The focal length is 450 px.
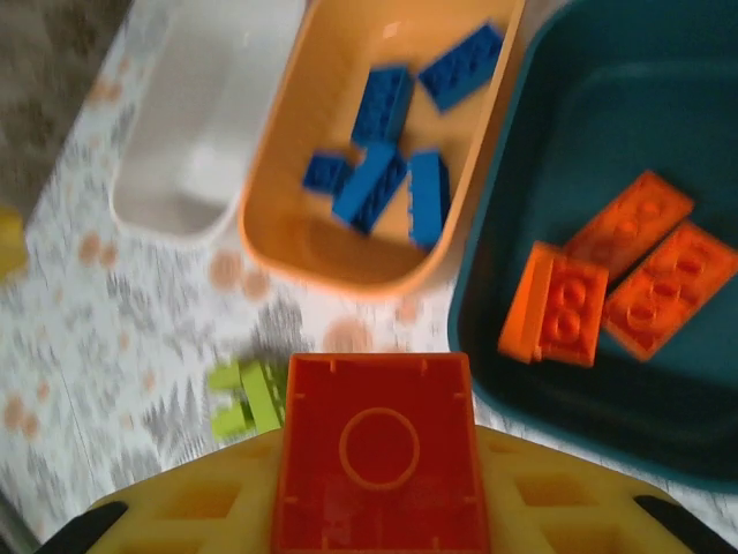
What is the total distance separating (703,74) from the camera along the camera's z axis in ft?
0.868

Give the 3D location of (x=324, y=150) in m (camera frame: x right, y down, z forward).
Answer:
(-0.039, -0.104, 0.371)

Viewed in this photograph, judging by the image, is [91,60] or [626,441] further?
[91,60]

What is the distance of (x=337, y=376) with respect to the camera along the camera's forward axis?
0.078 metres

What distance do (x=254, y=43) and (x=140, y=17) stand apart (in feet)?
0.769

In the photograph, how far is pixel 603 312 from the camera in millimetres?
234

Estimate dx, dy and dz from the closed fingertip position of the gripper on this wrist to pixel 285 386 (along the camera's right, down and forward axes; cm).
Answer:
(-6.5, 4.5, 23.8)

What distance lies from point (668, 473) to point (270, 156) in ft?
1.003

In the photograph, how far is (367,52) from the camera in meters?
0.374

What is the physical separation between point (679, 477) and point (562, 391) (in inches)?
3.17

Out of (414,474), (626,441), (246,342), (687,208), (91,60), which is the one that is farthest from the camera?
(91,60)

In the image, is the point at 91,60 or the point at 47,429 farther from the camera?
the point at 91,60

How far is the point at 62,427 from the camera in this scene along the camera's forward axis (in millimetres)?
459

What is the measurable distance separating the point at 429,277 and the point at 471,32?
0.185 meters

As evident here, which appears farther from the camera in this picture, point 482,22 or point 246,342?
point 246,342

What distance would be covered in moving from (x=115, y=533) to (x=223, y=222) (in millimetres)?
293

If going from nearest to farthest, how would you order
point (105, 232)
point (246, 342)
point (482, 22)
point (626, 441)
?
point (626, 441) < point (482, 22) < point (246, 342) < point (105, 232)

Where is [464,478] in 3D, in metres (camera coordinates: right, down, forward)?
(0.014, 0.031, 0.068)

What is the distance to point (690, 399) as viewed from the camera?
0.235 meters

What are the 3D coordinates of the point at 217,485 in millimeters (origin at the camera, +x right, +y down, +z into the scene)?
(-24, 33, 70)

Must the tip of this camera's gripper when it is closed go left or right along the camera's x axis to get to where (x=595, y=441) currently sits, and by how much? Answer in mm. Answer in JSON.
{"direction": "right", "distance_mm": 100}

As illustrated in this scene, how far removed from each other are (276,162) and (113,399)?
289 mm

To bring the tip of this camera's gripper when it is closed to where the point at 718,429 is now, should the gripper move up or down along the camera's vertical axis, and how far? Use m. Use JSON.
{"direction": "down", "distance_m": 0.042}

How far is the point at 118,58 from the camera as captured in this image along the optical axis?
575 mm

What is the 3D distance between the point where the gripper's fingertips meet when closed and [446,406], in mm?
26

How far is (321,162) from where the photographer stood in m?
0.356

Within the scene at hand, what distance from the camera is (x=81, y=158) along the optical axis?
21.98 inches
